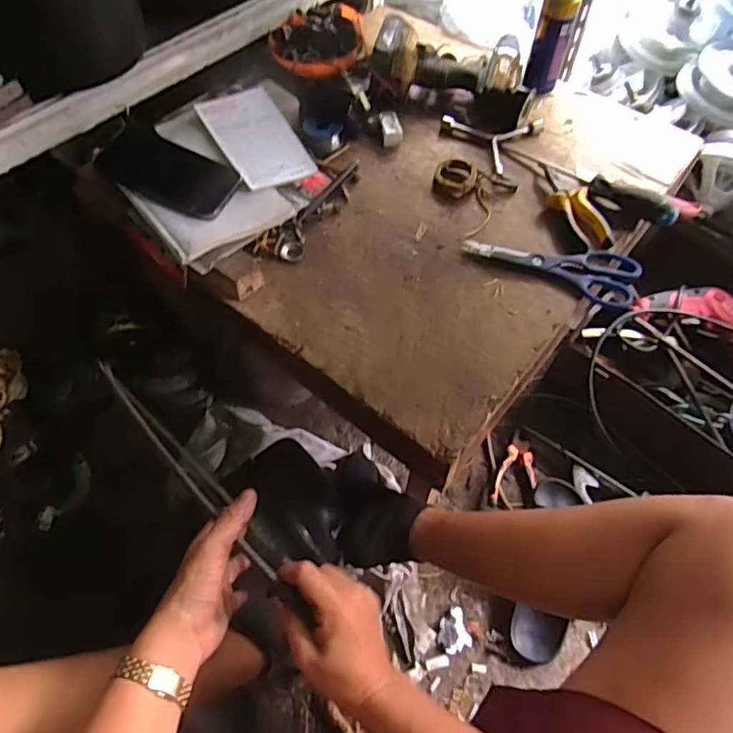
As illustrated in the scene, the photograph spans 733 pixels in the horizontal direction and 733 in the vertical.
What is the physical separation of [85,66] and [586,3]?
2.331 feet

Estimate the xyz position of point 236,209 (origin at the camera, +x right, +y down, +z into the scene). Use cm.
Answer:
(-15.4, -18.6, 64.7)

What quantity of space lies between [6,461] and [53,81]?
1.653 feet

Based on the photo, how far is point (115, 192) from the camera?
0.65 meters

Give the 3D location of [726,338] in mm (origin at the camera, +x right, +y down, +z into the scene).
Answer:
(553, -42, 838)

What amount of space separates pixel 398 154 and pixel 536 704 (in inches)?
26.33

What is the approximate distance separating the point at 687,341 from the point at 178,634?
83.3 centimetres

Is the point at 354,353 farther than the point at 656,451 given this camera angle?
No

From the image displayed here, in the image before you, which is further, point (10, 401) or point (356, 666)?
point (10, 401)

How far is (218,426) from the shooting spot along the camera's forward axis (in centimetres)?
89.4

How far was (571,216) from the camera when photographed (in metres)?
0.70

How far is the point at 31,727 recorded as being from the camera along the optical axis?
38.2 centimetres

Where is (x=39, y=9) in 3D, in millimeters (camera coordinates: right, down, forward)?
(-366, -400, 612)

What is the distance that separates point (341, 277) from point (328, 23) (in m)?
0.41

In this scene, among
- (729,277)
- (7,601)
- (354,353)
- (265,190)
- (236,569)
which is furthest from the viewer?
(729,277)

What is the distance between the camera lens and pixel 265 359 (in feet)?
3.02

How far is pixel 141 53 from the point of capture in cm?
71.3

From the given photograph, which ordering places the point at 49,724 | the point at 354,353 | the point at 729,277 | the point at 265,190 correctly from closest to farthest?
the point at 49,724, the point at 354,353, the point at 265,190, the point at 729,277

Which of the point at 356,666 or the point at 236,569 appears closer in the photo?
the point at 356,666

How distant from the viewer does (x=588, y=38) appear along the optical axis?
39.60 inches

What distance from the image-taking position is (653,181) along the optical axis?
748mm

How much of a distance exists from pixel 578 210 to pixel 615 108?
266 mm

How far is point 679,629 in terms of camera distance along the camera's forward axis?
1.448 ft
